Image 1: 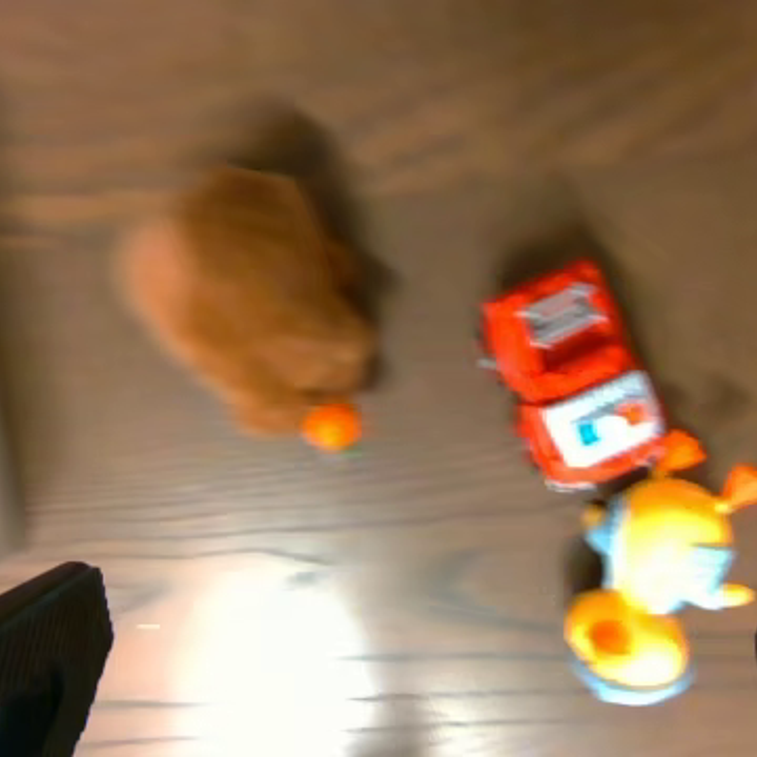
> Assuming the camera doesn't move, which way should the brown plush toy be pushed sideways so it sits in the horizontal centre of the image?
right
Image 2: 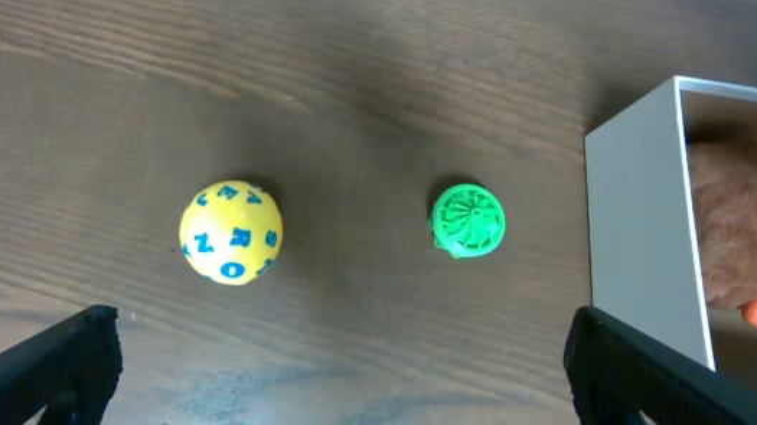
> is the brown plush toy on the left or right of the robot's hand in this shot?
right
